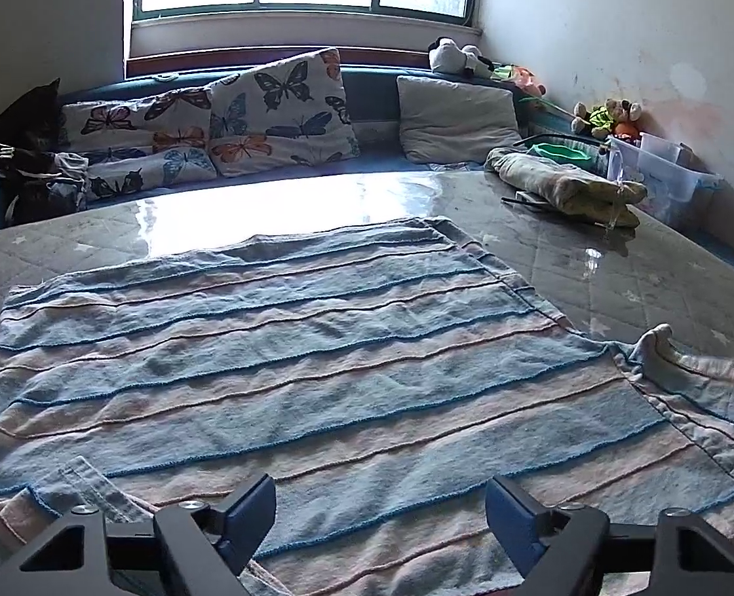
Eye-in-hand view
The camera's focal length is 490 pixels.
the point at 551,438 depth estimate = 245 millimeters
viewer distance to the point at 679,329 = 369 millimeters
sensor-to-point at 124,481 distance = 205 millimeters
